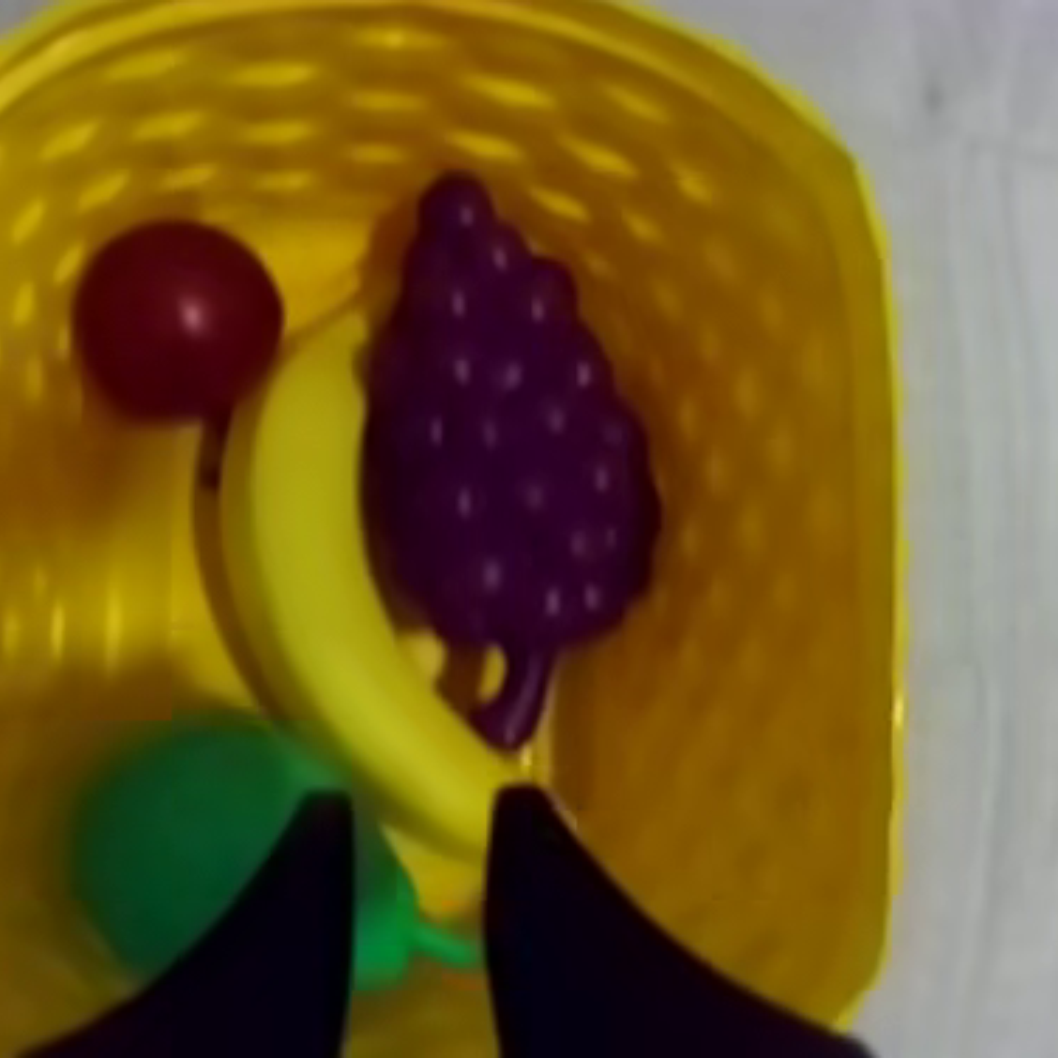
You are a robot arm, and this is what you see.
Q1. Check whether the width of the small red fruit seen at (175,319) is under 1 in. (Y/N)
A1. N

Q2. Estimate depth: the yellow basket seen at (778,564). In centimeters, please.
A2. 23.0 cm from the camera.

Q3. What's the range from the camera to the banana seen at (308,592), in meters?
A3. Looks like 0.255 m.

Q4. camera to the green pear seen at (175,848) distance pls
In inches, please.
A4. Estimated at 9.1 in.

